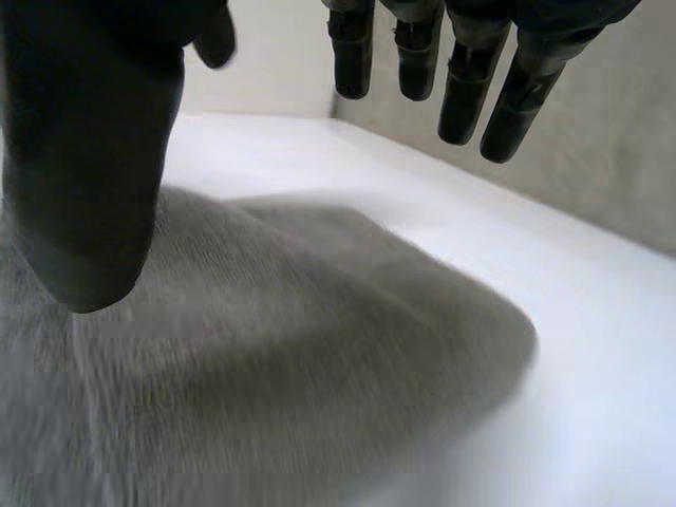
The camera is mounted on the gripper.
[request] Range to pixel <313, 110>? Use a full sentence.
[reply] In camera coordinates, pixel <313, 110> has a depth of 930 mm.
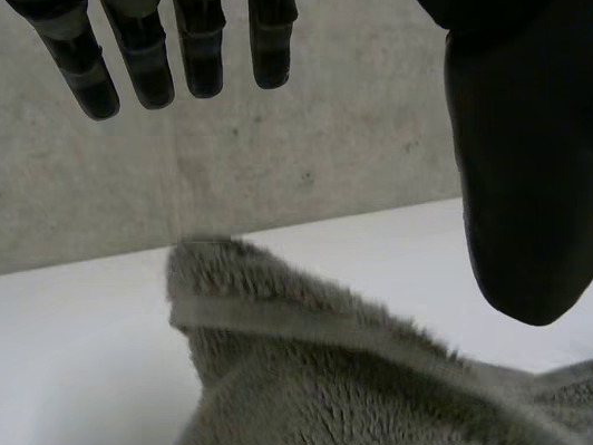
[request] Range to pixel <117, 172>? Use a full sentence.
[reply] In camera coordinates, pixel <117, 172> has a depth of 575 mm.
